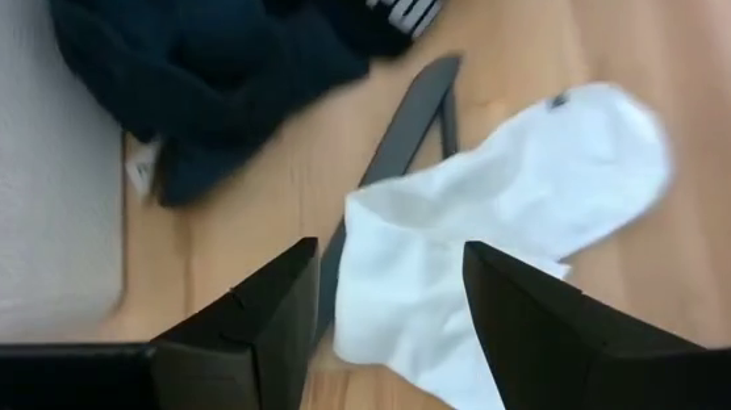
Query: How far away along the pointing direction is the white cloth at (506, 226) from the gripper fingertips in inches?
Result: 4.2
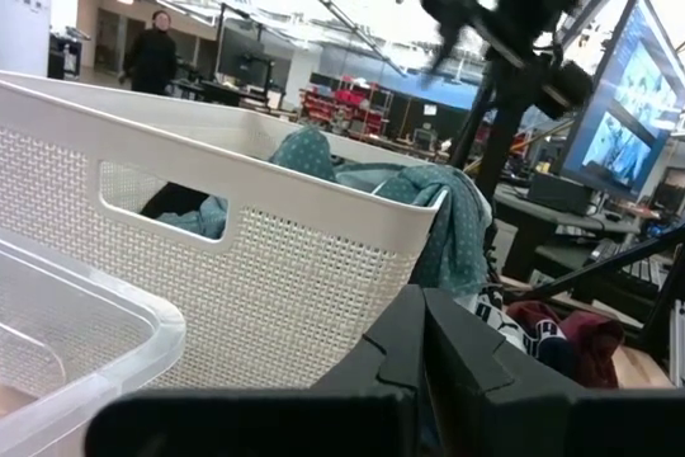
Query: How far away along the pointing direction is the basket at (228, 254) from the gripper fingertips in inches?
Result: 4.4
